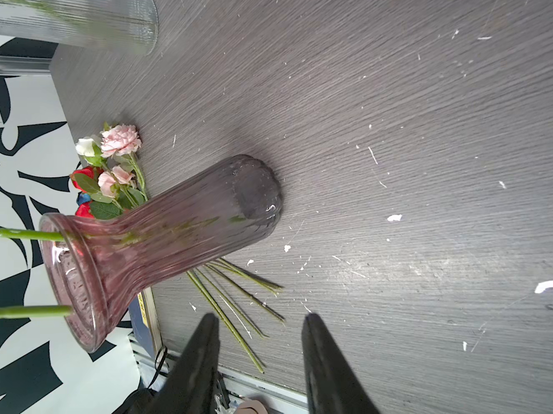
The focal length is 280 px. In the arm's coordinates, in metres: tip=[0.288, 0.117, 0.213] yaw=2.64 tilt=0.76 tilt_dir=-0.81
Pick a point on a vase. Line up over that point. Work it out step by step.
Vase: pixel (217, 213)
Spot straight below the gripper: (414, 182)
Error right in the picture ≈ -0.142 m
Error up in the picture ≈ -0.036 m
Picture right, in the arm's axes = (cos(yaw), sin(yaw)) = (cos(2.64), sin(2.64)) = (-0.877, 0.481)
Picture up, in the arm's axes = (-sin(yaw), cos(yaw)) = (-0.481, -0.877)
Move = error right · picture right + error up · picture up = -0.142 · (-0.877, 0.481) + (-0.036) · (-0.481, -0.877) = (0.142, -0.037) m
New position = tip + move = (0.288, 0.117) + (0.142, -0.037) = (0.430, 0.080) m
Length of the move = √(0.142² + (-0.037)²) = 0.147 m
Lined up to begin with (within 0.02 m)? 0.147 ≥ 0.02, so no
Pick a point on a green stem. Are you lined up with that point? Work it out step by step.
Green stem: pixel (53, 235)
Spot straight below the gripper: (414, 182)
Error right in the picture ≈ -0.151 m
Error up in the picture ≈ -0.011 m
Picture right, in the arm's axes = (cos(yaw), sin(yaw)) = (cos(2.64), sin(2.64)) = (-0.877, 0.481)
Picture up, in the arm's axes = (-sin(yaw), cos(yaw)) = (-0.481, -0.877)
Move = error right · picture right + error up · picture up = -0.151 · (-0.877, 0.481) + (-0.011) · (-0.481, -0.877) = (0.138, -0.063) m
New position = tip + move = (0.288, 0.117) + (0.138, -0.063) = (0.426, 0.054) m
Length of the move = √(0.138² + (-0.063)²) = 0.152 m
Lined up (within 0.02 m)? 0.152 ≥ 0.02, so no
